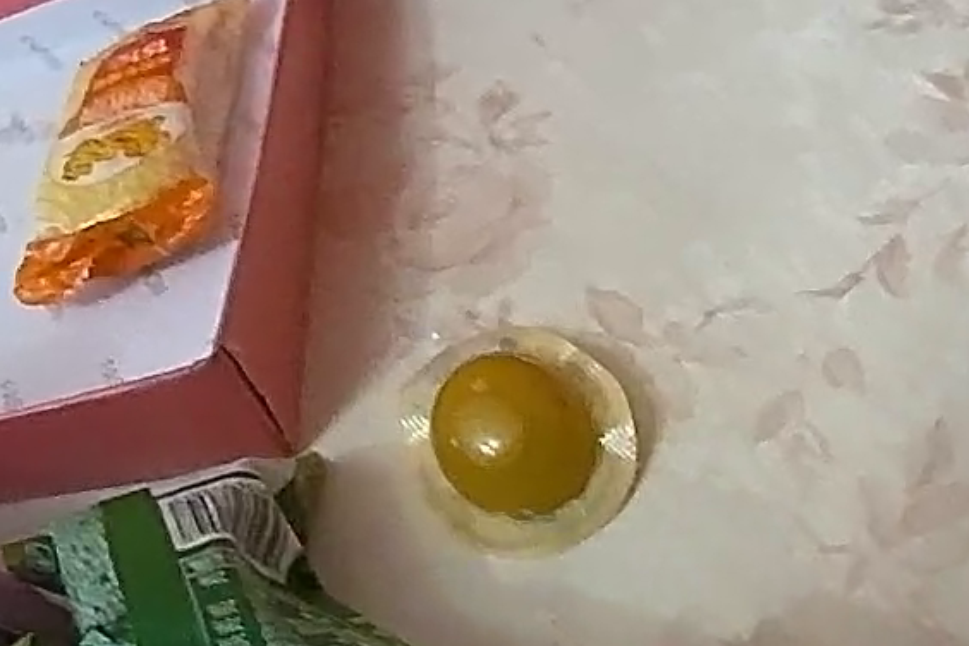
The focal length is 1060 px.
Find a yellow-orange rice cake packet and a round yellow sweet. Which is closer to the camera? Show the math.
Yellow-orange rice cake packet: at (131, 184), depth ~ 21.4 cm
Round yellow sweet: at (512, 433), depth ~ 16.5 cm
Depths: 16.5 < 21.4
Closer to the camera: round yellow sweet
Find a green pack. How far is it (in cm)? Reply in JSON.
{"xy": [188, 581], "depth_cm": 13.9}
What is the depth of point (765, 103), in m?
0.210
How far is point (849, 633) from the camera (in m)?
0.147
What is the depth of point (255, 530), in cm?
15.1
